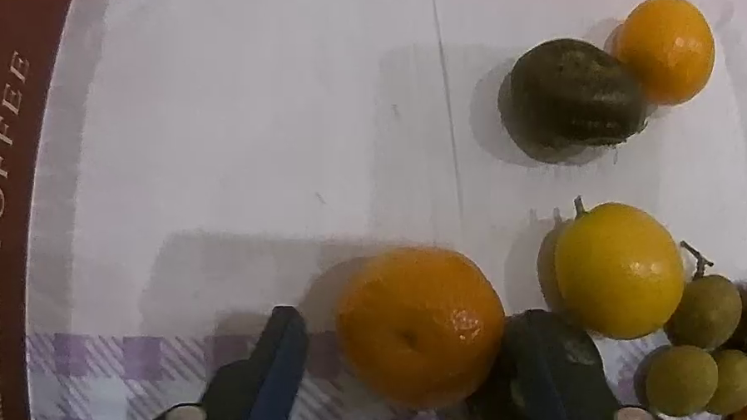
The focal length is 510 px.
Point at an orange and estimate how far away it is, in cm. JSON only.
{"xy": [416, 315], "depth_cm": 11.3}
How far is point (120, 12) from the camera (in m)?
0.149
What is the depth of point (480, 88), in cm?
16.4
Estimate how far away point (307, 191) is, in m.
0.147
